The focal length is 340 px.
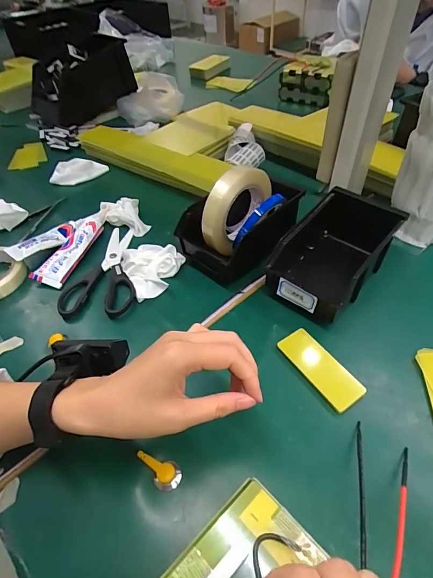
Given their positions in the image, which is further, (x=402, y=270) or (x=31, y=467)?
(x=402, y=270)

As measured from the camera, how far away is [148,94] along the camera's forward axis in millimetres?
858

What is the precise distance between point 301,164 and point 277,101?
337mm

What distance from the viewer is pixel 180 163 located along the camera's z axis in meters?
0.640

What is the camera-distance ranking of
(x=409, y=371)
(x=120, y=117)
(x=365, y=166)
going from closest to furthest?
(x=409, y=371)
(x=365, y=166)
(x=120, y=117)

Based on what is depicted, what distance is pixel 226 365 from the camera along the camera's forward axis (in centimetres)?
25.9

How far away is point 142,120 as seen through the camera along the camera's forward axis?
849 millimetres

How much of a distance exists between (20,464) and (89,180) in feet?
1.763

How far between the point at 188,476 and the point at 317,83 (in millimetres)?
890

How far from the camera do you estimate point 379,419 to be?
338 mm

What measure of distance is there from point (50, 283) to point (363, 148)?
478mm

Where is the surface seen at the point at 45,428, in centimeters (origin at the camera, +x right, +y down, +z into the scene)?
(-13.4, 10.9, 27.0)

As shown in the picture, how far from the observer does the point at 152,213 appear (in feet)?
2.012

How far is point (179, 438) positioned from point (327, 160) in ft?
1.418

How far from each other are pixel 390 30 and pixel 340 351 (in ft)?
1.153

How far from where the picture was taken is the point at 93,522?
0.300m

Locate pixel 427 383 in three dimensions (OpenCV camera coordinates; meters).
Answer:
(0.222, 0.099, 0.361)

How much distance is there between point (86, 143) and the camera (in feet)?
2.495

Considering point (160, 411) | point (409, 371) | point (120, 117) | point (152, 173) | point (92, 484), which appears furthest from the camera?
point (120, 117)

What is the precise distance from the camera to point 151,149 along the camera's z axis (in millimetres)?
681

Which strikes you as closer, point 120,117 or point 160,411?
point 160,411

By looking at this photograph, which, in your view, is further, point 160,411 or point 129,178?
point 129,178

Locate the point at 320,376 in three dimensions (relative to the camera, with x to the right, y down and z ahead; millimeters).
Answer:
(110, 93, 366)
